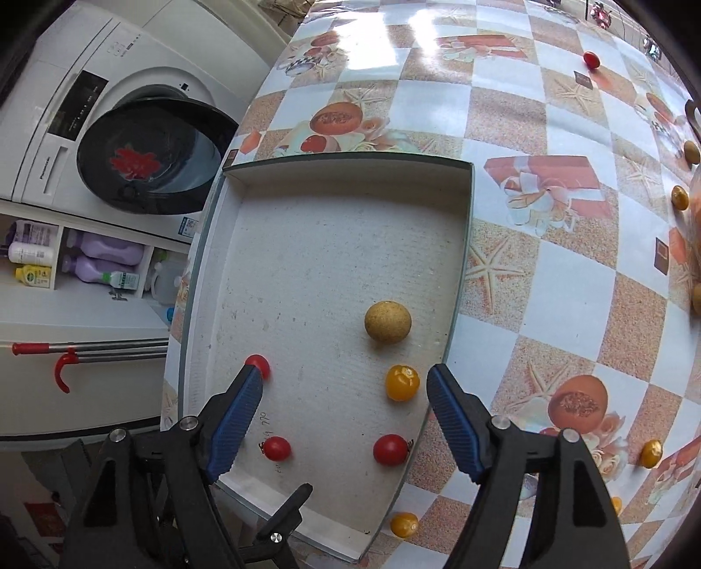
### Taking depth into account, what's the distance between the point at (283,244) and the point at (408,365) in centimetres? Roughly is fine.
13 cm

### I want the one farther from the camera, the point at (183,412) or the point at (397,197).
The point at (183,412)

### Range to the point at (408,365) in centimetres? Roughly is fine.
17 cm

